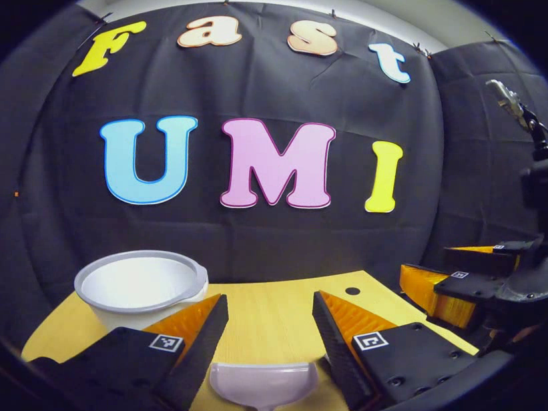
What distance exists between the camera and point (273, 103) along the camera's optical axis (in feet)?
1.197

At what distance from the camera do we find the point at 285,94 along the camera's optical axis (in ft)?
1.193

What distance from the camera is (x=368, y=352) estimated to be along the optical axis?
5.7 cm

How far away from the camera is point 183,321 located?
9.8 centimetres

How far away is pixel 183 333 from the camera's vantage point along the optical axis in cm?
8.3

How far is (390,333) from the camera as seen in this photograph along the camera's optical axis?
0.068 metres

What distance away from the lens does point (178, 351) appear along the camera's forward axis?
60 mm

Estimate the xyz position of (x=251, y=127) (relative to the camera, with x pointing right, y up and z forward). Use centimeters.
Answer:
(-4.2, 16.8, 37.5)

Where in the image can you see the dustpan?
(263, 383)

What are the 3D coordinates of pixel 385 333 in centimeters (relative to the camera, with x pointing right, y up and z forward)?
(5.1, -6.5, 7.0)

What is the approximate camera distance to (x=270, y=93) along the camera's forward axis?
0.361 metres
